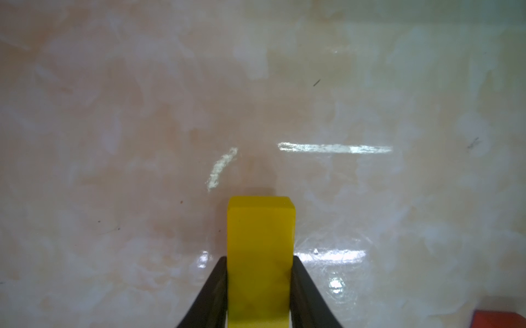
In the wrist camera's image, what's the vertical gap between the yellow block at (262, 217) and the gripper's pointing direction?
Up 3.2 cm
